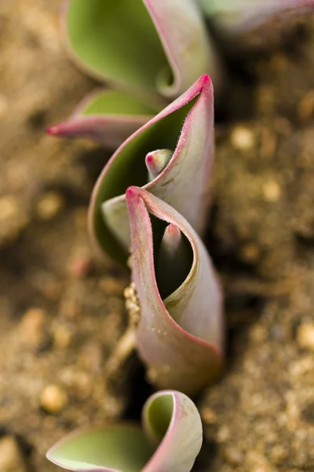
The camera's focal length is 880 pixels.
Distance of the light-colored stone at pixel 49,205 from the lens? Maybe 21.0 cm.
The green leaf at pixel 107,117 — how wide is it in reality? Maybe 1.3 cm.
What is the true 3D distance from the light-colored stone at pixel 49,205 to the curled leaf at pixel 178,307? About 6.0 cm, straight-line.
